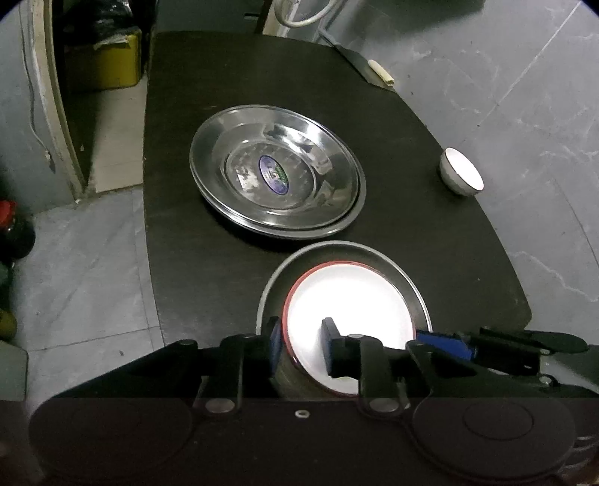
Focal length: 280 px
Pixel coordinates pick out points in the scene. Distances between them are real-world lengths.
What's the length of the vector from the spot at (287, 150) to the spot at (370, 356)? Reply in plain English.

Straight-line distance, the spot at (287, 150) to the spot at (370, 356): 246 mm.

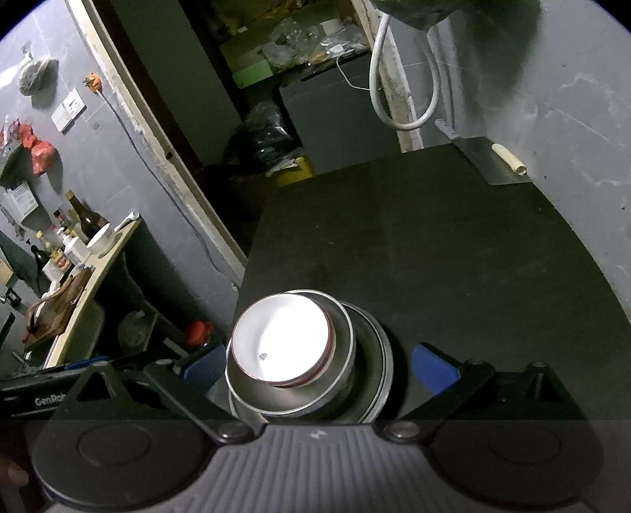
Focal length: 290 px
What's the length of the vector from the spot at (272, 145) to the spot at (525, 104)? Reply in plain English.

Straight-line distance, the spot at (272, 145) to the spot at (525, 104): 1578 mm.

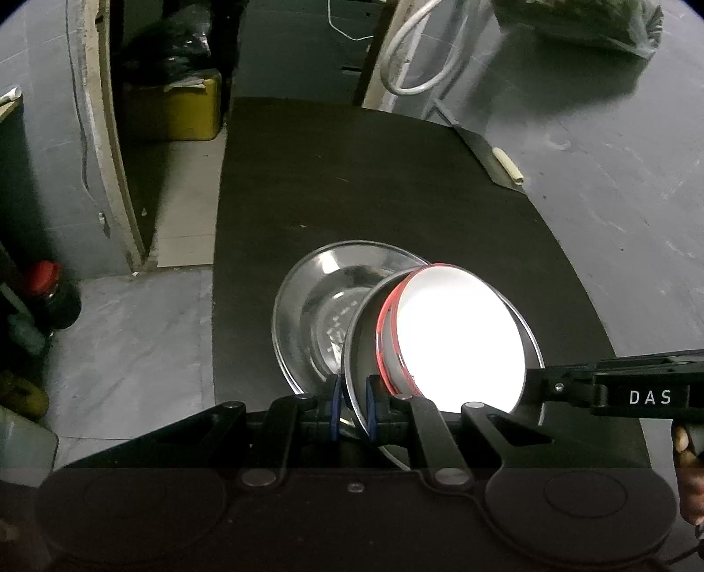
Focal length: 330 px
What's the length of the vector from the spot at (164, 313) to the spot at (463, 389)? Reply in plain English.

Straight-line distance, the spot at (164, 313) to the spot at (463, 389): 1106 mm.

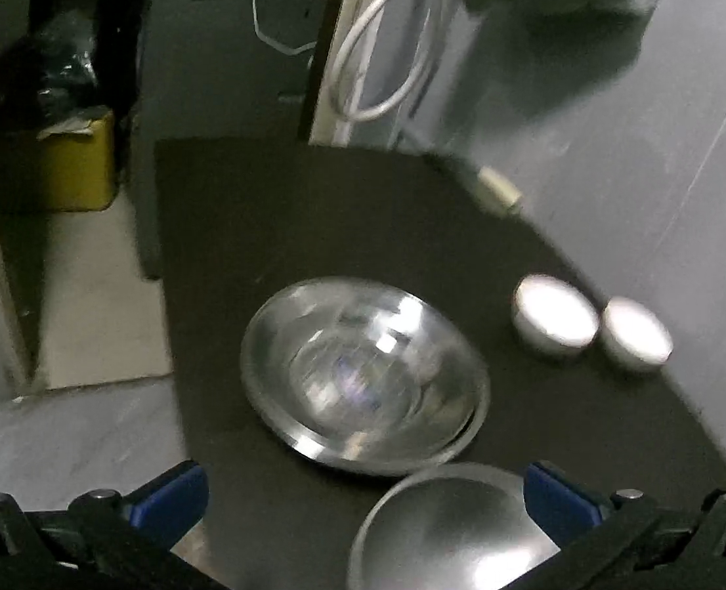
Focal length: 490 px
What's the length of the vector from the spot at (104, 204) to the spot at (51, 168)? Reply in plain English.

Straight-line distance, the spot at (104, 204) to the spot at (51, 168): 267 mm.

